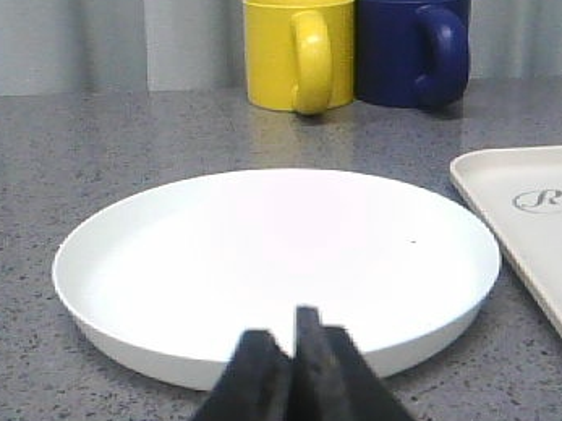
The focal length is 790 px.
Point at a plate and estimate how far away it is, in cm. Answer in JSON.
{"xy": [193, 263], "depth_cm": 36.8}
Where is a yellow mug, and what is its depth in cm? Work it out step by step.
Pixel: (297, 31)
Endpoints: (245, 52), (353, 52)
Apparent size = 353 - 245 = 108 px
True size ~ 8.5 cm
Distance = focal length * true size / apparent size = 790 * 8.5 / 108 = 62.2 cm
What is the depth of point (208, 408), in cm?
9.3
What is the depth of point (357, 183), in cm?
41.5
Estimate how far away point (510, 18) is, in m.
0.693
